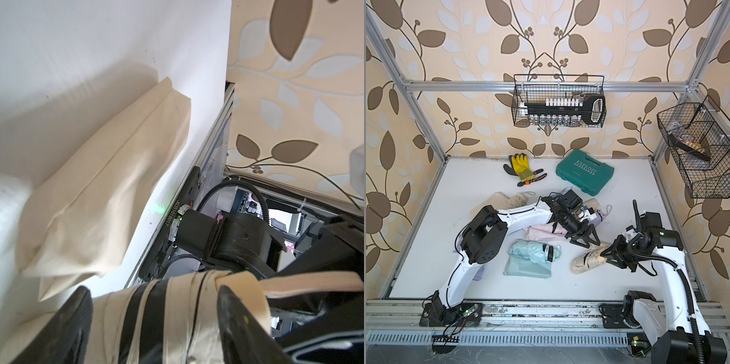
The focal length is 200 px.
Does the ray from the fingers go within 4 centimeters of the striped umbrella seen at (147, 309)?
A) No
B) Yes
B

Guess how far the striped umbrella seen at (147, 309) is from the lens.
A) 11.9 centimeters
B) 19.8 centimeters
A

